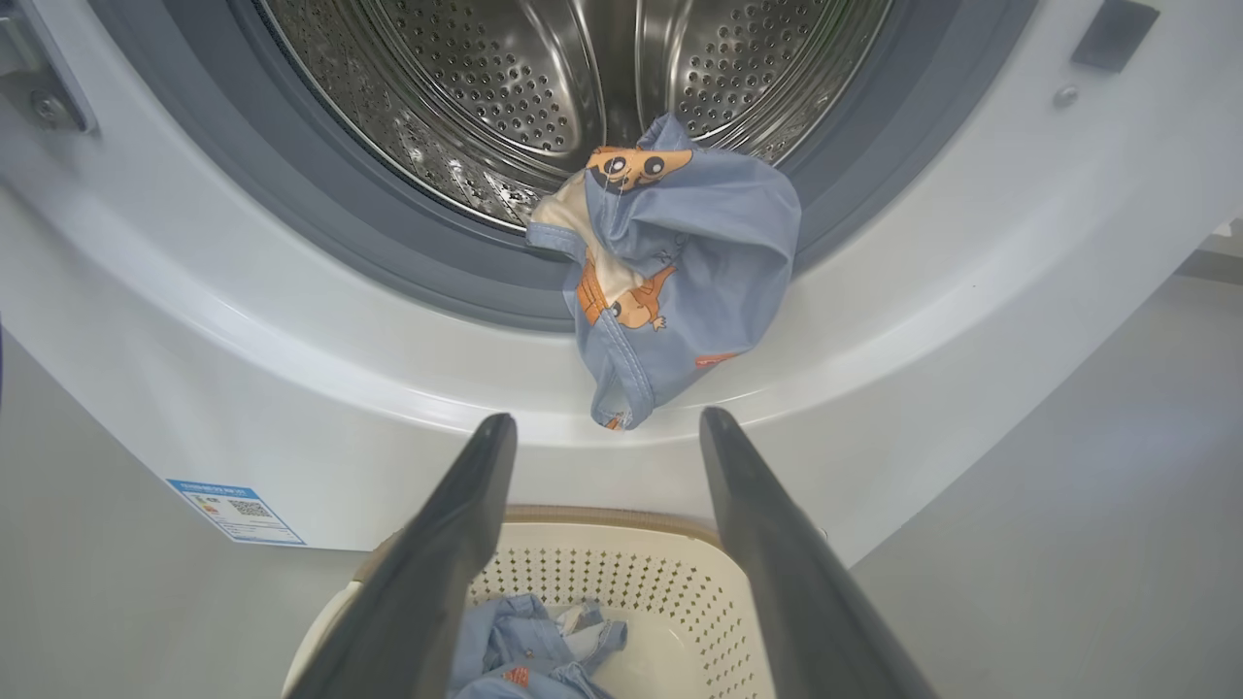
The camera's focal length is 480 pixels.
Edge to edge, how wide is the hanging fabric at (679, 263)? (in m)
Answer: 0.113 metres
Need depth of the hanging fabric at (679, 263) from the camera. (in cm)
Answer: 21.0 centimetres
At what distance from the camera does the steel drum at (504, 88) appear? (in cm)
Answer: 49.6 centimetres
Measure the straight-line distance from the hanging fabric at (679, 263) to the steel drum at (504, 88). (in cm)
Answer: 39.6 centimetres
